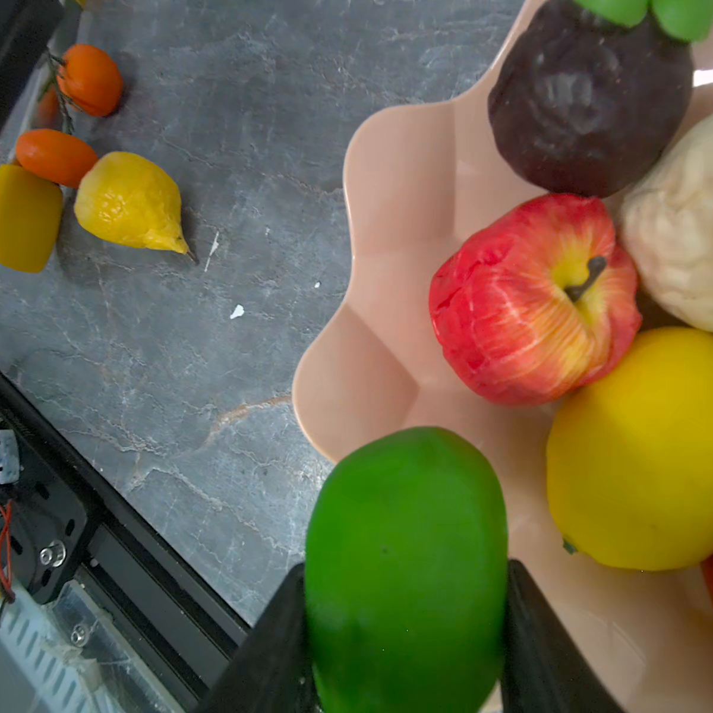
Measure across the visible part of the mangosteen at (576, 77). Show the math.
True span ≈ 5.4 cm
Edge pixels: (507, 55), (685, 112)
Span in pixels = √((685 − 507)² + (112 − 55)²) = 187 px
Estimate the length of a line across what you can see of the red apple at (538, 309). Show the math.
True span ≈ 5.5 cm
Edge pixels: (495, 221), (577, 388)
Span in pixels = √((577 − 495)² + (388 − 221)²) = 186 px
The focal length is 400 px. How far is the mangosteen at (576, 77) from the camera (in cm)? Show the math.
Depth = focal length × true span / span in pixels = 400 × 5.4 / 187 = 11.6 cm
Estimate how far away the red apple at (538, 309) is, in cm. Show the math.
Depth = focal length × true span / span in pixels = 400 × 5.5 / 186 = 11.8 cm
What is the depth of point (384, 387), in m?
0.168
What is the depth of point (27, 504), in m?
0.265
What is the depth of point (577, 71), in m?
0.111
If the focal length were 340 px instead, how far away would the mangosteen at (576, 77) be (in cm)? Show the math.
Depth = focal length × true span / span in pixels = 340 × 5.4 / 187 = 9.8 cm
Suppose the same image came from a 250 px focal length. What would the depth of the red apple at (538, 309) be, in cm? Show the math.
Depth = focal length × true span / span in pixels = 250 × 5.5 / 186 = 7.4 cm
